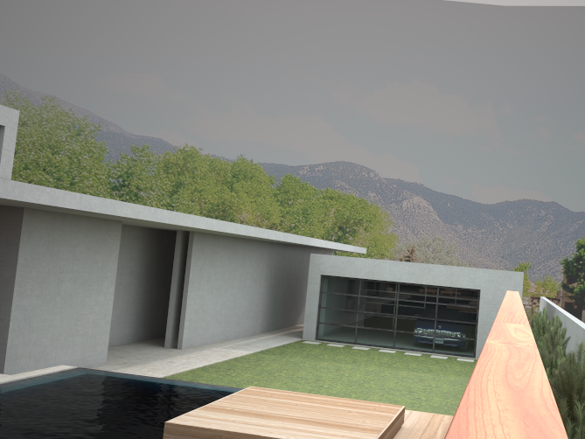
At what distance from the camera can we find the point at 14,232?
13232mm

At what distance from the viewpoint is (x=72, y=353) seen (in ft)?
49.2

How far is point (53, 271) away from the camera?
46.6ft

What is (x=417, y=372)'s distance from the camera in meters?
19.2

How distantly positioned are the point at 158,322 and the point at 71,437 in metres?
14.1

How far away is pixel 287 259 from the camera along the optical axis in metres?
28.0

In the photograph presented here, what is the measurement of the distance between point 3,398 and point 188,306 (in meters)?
10.6

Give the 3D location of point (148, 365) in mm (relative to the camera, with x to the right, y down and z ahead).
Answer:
(-3002, 3067, 16579)

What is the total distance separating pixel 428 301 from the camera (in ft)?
79.4

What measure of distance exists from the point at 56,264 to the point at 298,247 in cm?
1577

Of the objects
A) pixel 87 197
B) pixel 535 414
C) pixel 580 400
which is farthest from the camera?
pixel 87 197

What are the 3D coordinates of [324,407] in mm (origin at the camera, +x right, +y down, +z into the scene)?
(381, 2169, 9000)

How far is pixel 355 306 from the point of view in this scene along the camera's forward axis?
2485cm

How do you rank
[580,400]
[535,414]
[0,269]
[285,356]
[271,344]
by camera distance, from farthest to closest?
[271,344] > [285,356] > [0,269] > [580,400] > [535,414]

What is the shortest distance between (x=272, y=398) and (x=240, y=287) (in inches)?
565

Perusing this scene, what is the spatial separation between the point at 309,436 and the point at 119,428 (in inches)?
83.8

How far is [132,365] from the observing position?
54.2 feet

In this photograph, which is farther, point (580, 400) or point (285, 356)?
point (285, 356)

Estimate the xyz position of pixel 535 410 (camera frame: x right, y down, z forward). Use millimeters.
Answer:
(366, 288, 1146)

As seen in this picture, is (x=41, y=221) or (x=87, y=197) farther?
(x=41, y=221)

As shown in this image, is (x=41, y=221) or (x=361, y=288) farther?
(x=361, y=288)

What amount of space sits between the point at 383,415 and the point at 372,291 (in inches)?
632

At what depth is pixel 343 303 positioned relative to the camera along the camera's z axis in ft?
81.9
